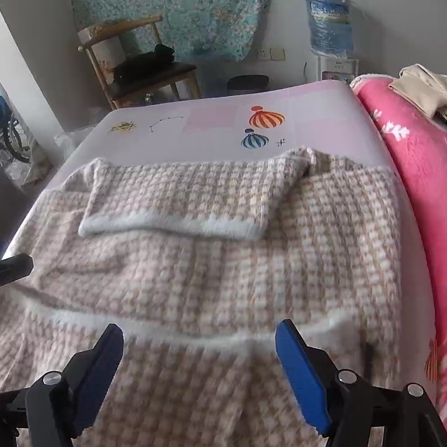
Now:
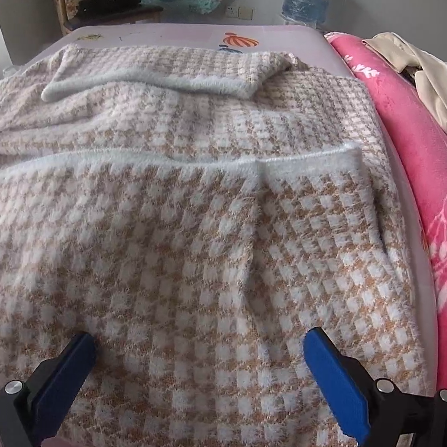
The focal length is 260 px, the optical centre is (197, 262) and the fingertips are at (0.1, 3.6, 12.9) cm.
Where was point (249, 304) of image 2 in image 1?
[235, 444]
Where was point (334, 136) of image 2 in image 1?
[343, 271]
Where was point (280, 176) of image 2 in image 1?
[268, 351]
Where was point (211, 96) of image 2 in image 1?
[223, 240]
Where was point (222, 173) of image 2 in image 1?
[218, 351]
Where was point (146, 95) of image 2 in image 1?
[161, 256]
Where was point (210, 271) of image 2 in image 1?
[210, 419]
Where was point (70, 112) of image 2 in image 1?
[103, 262]
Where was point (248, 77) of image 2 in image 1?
[258, 212]
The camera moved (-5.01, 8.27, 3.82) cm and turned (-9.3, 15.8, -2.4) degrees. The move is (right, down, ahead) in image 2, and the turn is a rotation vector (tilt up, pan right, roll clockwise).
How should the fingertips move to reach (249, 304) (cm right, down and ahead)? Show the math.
Match in image 1: (235, 444)
Lens distortion: too large to triangulate
Depth ~ 13.4 cm
Right of the camera = (x - centre x) * depth / focal length = (249 - 197) * 13.4 / 260 = 2.7 cm
Down from the camera = (y - centre y) * depth / focal length = (304 - 262) * 13.4 / 260 = 2.2 cm
From the fingertips = (right, down, depth) - fingertips = (2.7, 2.2, 13.4) - (0.1, 3.6, 12.9) = (2.6, -1.4, 0.5) cm
If I closed now, would that point be between the fingertips? maybe
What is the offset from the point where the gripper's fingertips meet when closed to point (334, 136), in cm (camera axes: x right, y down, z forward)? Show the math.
Match in image 1: (343, 271)
Lens distortion: too large to triangulate
Depth ~ 17.2 cm
Right of the camera ~ 11.1 cm
Down from the camera ~ -10.2 cm
From the fingertips = (right, down, depth) - fingertips = (11.1, -10.2, 17.2) - (0.1, 3.6, 12.9) = (11.0, -13.8, 4.3) cm
If I closed now, would that point be between the fingertips? no
